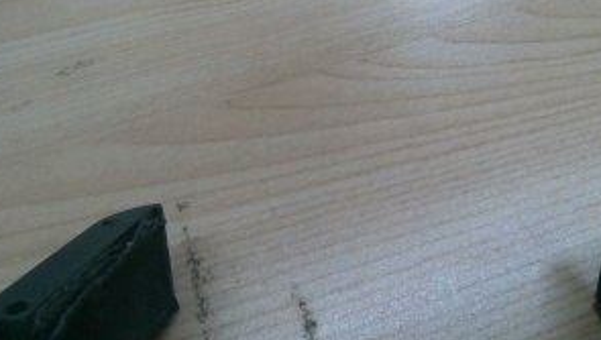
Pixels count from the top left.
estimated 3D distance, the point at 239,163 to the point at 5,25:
9 cm
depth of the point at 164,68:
13 cm
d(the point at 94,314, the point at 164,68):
8 cm
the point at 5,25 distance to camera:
15 cm
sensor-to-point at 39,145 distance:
12 cm
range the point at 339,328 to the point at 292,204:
3 cm
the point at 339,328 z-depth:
9 cm
